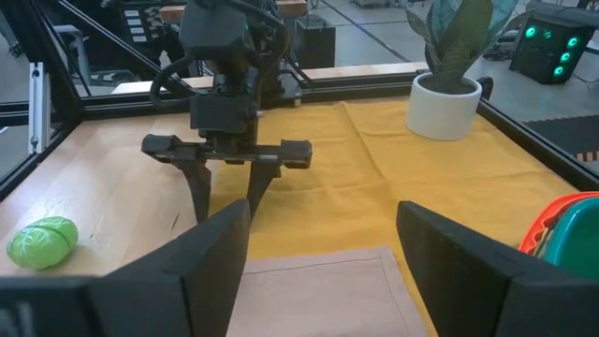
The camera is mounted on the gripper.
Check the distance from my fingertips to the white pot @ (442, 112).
39.6 cm
